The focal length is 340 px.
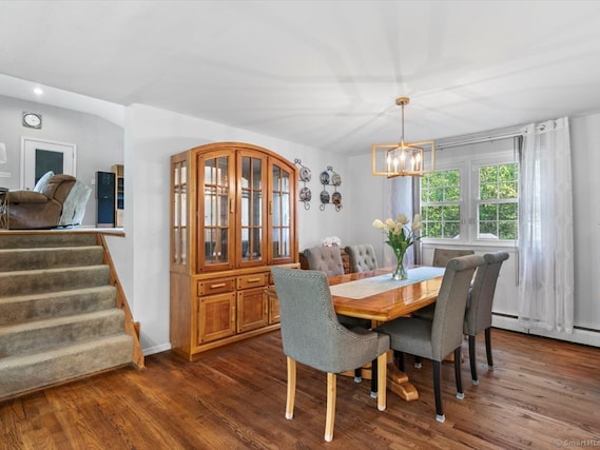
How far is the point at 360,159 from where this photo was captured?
5437 mm

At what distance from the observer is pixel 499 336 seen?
12.0 feet

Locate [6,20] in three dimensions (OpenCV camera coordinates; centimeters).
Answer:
(-160, -112, 192)

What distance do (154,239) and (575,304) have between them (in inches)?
172

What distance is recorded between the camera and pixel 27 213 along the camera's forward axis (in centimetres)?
453

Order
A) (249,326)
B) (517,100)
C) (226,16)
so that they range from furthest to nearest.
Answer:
(249,326), (517,100), (226,16)

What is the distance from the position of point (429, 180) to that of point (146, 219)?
11.7ft

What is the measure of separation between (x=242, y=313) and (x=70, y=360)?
1.44 m

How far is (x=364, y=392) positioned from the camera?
246 centimetres

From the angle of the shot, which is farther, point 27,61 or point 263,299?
point 263,299

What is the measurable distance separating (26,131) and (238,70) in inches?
234

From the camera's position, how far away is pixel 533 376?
2.67m

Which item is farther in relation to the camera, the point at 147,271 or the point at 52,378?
the point at 147,271

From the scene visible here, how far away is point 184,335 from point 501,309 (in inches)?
141

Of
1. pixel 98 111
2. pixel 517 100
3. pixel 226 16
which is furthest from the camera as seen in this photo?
pixel 98 111

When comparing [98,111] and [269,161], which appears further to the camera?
[98,111]

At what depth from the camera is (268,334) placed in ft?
12.4

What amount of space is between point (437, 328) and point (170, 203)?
272 centimetres

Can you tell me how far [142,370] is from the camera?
9.59ft

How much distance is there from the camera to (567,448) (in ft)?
5.86

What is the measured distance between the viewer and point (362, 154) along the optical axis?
17.6 ft

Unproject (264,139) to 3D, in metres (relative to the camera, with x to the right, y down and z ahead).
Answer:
(-0.45, -1.09, 4.34)

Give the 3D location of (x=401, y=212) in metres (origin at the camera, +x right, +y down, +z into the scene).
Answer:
(1.41, -0.18, 4.67)
